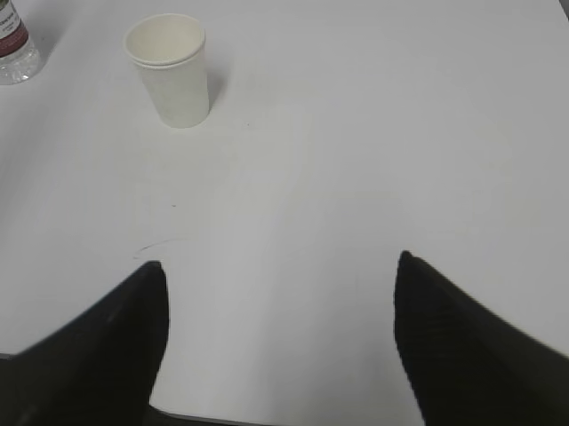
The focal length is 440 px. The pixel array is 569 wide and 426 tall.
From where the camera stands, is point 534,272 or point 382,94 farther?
point 382,94

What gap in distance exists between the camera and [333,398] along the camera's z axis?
296 millimetres

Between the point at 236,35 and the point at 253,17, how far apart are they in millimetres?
44

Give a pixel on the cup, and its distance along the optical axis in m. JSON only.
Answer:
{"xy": [169, 68], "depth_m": 0.374}

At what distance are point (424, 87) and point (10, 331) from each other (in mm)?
445

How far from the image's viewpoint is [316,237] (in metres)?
0.369

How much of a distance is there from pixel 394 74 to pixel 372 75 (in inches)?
0.94

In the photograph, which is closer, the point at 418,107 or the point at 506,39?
the point at 418,107

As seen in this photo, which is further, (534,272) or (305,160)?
(305,160)

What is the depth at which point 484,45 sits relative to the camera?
0.521m

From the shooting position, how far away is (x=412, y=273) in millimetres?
107

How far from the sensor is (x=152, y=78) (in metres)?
0.385

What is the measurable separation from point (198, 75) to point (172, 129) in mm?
69

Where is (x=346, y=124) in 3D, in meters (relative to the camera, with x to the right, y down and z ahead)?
(0.061, -0.074, 0.447)

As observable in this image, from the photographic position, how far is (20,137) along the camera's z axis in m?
0.442

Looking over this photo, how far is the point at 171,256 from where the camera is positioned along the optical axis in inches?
14.22

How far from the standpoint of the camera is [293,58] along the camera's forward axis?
0.512 meters

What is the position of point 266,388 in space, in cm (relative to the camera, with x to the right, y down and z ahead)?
(-1.4, 13.1, 30.0)
